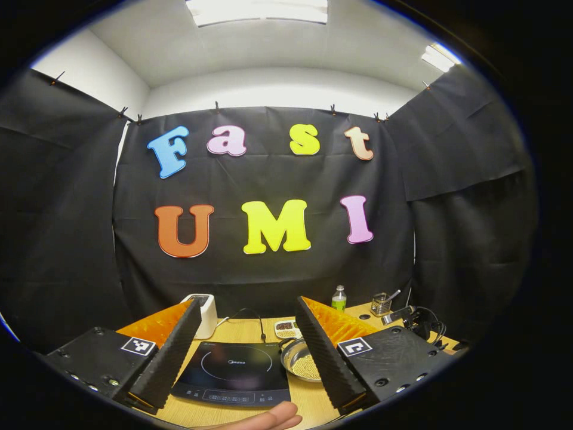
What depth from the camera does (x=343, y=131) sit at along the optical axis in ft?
3.737

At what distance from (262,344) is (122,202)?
1.048m

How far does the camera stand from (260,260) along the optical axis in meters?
0.915

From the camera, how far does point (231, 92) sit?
1471 mm

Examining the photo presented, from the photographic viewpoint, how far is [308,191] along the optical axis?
1034mm

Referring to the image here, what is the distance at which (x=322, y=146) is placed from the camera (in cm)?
110.1

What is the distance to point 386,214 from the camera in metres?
1.027

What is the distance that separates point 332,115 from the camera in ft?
3.807

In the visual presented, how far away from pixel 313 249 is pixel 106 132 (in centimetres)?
148.8

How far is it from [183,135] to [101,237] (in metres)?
0.838

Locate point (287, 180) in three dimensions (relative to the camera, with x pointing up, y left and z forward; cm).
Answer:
(21.6, -0.9, 102.9)

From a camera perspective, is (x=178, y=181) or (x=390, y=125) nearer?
(x=178, y=181)

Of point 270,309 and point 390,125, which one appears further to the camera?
point 390,125

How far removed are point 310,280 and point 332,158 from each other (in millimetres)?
792

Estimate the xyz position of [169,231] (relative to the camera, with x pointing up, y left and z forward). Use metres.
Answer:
(-0.095, 0.587, 0.833)

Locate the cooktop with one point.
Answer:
(231,373)

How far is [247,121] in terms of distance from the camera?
1.074 metres

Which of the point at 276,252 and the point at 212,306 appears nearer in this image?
the point at 212,306

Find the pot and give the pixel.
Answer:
[298, 361]
